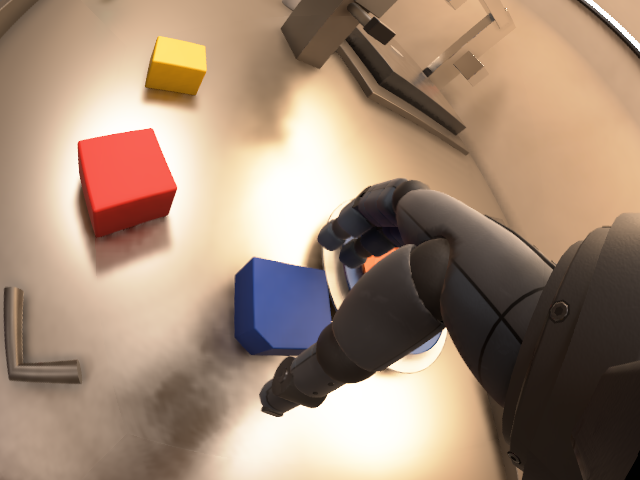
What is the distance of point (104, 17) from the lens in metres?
0.19

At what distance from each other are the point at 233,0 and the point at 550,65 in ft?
3.11

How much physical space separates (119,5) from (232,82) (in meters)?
0.21

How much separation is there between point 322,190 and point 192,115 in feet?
0.45

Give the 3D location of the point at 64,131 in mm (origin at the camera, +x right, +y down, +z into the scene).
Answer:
(-177, -75, 132)

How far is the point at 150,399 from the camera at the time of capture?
0.360ft

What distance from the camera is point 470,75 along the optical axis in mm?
647

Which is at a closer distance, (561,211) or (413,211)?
(413,211)

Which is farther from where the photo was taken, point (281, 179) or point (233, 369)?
point (281, 179)

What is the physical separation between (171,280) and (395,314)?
129 millimetres

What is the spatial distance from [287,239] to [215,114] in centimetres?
13.2

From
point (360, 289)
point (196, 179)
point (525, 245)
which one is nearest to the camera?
point (525, 245)

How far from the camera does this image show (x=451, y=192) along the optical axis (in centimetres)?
51.1

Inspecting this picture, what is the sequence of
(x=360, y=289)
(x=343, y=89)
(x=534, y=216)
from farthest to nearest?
(x=534, y=216) → (x=343, y=89) → (x=360, y=289)

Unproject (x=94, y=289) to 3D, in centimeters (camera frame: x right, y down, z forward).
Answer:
(-11.8, 2.6, 11.6)

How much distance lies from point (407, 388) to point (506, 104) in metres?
0.96

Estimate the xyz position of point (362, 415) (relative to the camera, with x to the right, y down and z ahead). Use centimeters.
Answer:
(3.1, 12.6, 17.7)

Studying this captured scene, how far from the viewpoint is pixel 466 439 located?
228 millimetres

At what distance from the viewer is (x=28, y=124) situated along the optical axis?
113 millimetres

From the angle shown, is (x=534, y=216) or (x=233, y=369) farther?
(x=534, y=216)

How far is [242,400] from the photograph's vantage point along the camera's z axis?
5.45 inches

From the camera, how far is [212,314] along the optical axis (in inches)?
6.02

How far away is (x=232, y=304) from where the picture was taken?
0.536ft
